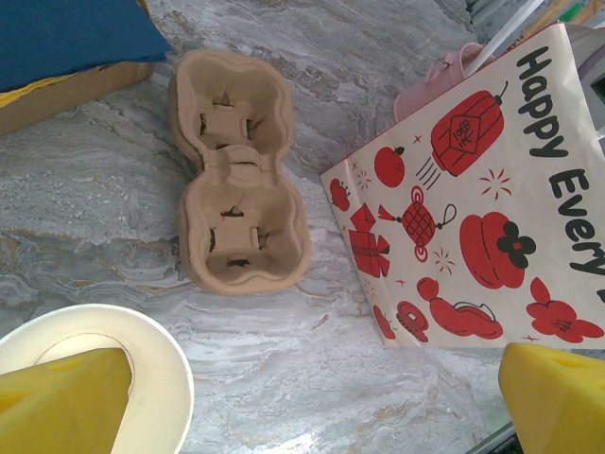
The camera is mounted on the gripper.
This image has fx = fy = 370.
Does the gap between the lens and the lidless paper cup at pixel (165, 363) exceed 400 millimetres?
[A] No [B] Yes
A
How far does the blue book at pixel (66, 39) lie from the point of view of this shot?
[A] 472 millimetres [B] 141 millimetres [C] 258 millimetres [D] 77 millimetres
C
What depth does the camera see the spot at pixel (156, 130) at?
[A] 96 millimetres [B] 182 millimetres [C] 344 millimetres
C
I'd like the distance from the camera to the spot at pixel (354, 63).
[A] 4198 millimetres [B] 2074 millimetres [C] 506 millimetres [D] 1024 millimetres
C
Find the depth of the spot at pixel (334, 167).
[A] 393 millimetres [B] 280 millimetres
A
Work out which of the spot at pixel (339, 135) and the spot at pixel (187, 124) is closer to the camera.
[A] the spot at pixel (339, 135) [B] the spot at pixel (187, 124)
B
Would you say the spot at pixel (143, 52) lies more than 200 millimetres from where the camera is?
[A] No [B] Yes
B
